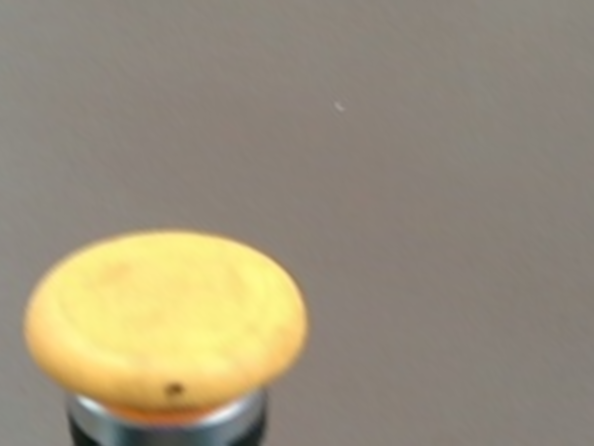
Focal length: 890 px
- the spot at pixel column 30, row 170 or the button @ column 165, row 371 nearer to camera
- the button @ column 165, row 371
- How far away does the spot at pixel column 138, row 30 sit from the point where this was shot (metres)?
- 0.391 m
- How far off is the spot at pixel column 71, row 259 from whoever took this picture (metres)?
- 0.127 m
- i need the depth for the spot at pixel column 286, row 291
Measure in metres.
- 0.125 m
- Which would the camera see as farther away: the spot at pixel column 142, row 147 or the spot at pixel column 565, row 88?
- the spot at pixel column 565, row 88
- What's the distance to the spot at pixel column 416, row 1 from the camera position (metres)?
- 0.438 m
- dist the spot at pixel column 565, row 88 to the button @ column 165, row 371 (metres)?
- 0.314 m
